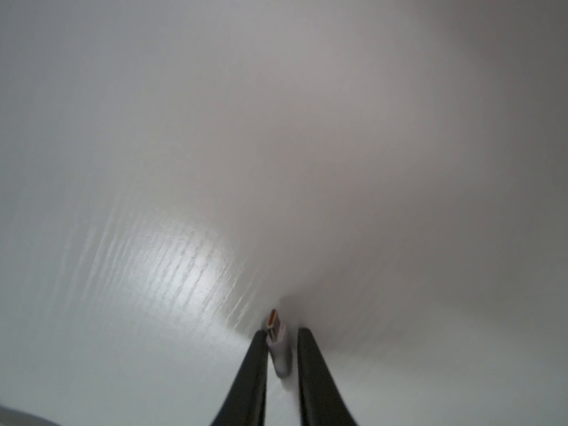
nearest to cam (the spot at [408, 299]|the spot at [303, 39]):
The spot at [303, 39].
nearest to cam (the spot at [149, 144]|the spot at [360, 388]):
The spot at [149, 144].
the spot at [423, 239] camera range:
8.8 centimetres.
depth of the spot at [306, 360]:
7.7 centimetres.
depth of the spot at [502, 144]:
8.0 centimetres.
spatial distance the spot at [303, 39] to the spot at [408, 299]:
9.4 centimetres.
